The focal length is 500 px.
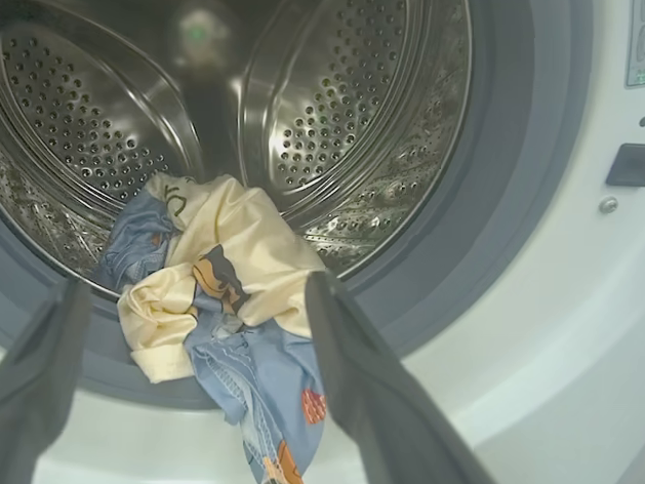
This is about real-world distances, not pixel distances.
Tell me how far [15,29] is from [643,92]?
54.0cm

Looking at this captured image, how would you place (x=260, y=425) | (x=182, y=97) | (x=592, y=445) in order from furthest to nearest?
(x=182, y=97)
(x=592, y=445)
(x=260, y=425)

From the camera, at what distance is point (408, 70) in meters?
0.605

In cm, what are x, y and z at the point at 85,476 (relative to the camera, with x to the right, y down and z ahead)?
(-15.1, 15.4, 30.3)

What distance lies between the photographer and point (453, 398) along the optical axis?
0.345 m

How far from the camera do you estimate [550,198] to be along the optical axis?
284 mm

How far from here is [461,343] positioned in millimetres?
325

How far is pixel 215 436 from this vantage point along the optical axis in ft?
1.055

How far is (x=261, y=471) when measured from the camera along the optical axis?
271 mm

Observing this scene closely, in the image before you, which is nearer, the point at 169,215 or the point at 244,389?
the point at 244,389

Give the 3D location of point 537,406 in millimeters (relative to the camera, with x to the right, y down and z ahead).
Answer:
(129, 100, 337)

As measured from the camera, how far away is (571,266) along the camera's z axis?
309 mm

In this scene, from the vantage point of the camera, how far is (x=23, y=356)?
0.075 m

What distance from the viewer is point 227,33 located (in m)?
0.537

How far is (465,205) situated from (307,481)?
0.684 ft

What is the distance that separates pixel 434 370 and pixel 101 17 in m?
0.467

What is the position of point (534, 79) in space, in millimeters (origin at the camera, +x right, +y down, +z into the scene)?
(93, -73, 244)

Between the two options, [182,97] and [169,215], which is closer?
[169,215]

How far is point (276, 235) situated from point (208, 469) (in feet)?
0.541

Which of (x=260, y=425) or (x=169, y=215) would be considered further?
(x=169, y=215)

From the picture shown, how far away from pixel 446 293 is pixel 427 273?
1.6 centimetres

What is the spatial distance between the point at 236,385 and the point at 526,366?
6.98 inches

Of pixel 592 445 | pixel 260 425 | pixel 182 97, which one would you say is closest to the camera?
pixel 260 425
